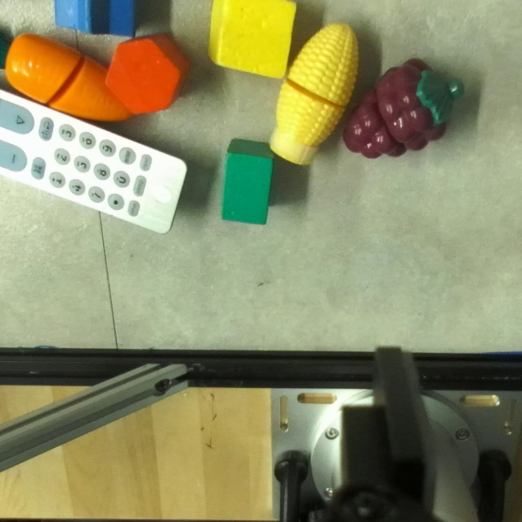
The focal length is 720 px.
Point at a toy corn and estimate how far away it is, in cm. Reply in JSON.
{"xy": [315, 96], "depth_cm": 39.2}
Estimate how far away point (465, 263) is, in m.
0.480
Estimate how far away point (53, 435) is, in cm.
43.2
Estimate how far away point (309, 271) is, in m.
0.482
